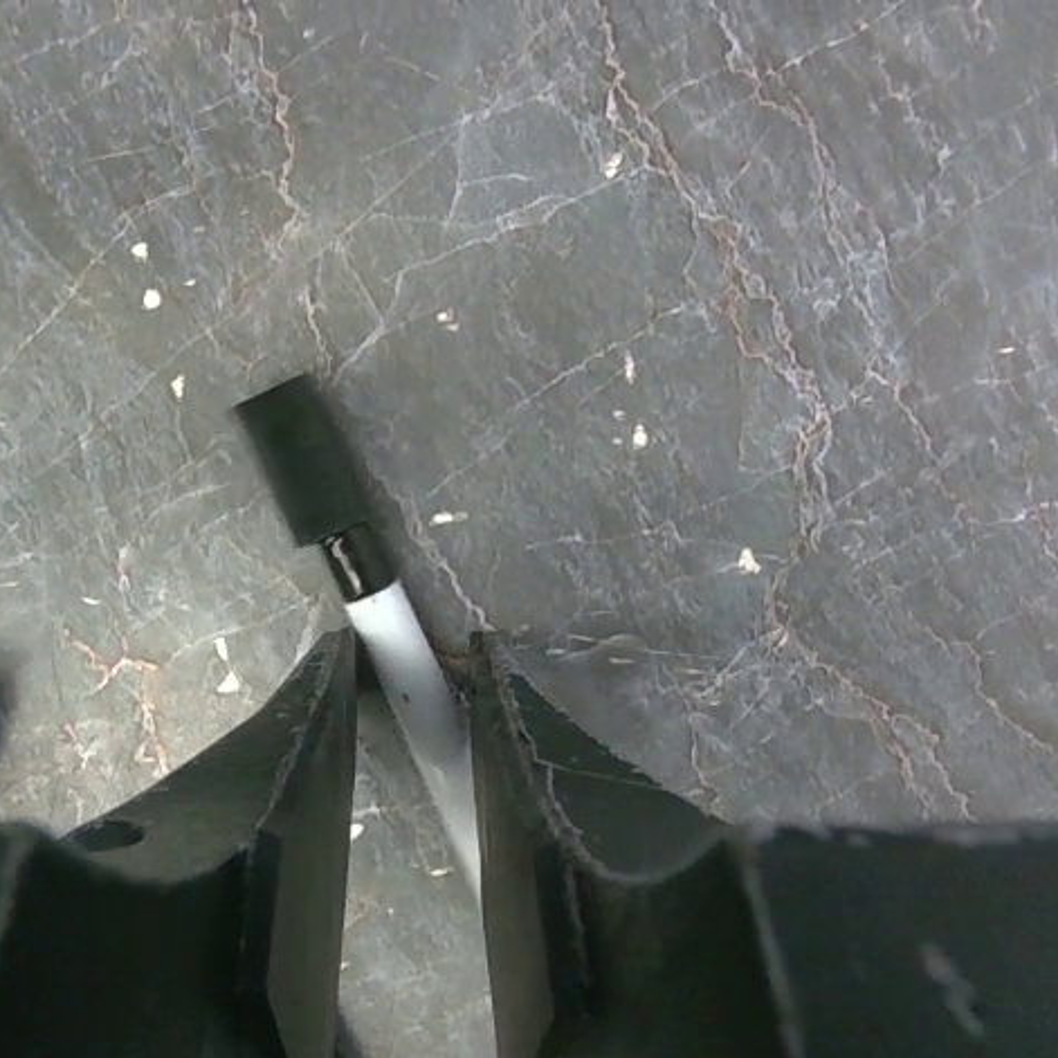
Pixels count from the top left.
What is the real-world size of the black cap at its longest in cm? 2.4 cm
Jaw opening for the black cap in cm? 1.3 cm
